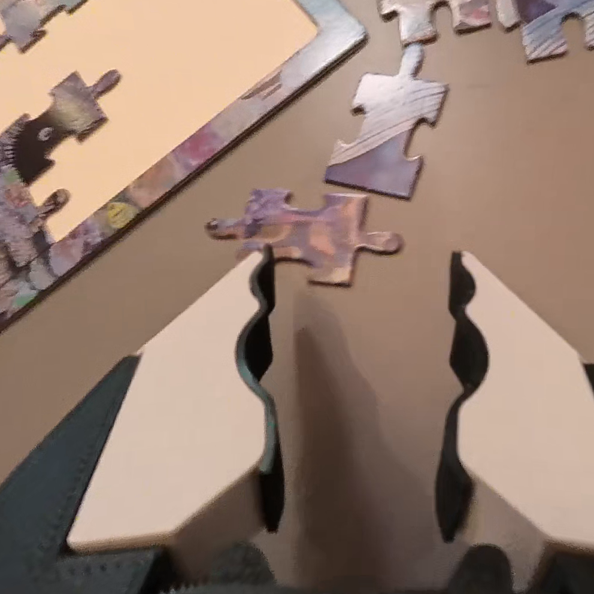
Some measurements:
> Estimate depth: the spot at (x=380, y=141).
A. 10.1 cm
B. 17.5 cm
B
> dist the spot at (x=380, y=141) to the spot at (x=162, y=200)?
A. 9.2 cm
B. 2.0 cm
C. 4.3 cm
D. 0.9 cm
A
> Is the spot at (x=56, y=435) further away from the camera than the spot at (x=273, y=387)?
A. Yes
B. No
B
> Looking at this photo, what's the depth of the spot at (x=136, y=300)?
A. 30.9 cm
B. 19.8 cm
B
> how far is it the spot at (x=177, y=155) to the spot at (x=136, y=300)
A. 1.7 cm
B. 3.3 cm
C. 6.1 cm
C
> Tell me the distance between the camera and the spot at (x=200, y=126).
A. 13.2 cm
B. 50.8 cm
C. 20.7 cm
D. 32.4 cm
C
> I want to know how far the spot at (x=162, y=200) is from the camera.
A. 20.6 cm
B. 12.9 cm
A
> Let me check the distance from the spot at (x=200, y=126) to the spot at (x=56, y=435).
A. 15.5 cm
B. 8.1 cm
A
